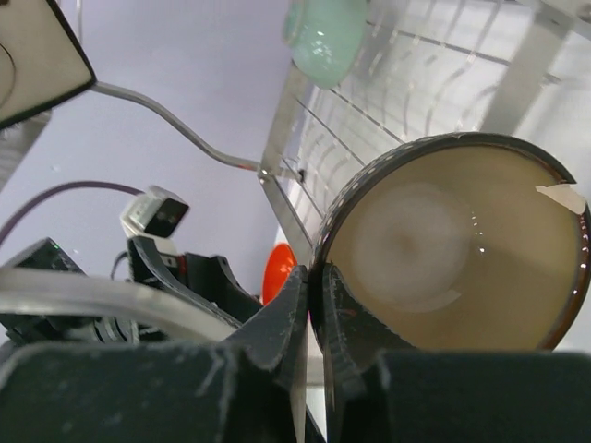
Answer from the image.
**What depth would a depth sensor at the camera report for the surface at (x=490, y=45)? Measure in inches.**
10.4 inches.

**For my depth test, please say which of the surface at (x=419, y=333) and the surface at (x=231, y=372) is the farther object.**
The surface at (x=419, y=333).

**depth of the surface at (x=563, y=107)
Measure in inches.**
10.1 inches.

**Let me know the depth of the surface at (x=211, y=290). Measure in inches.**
15.8 inches.

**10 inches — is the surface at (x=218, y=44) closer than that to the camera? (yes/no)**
No.

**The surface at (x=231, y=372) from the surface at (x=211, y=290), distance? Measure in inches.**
14.9 inches.

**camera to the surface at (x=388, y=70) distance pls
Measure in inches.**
15.1 inches.

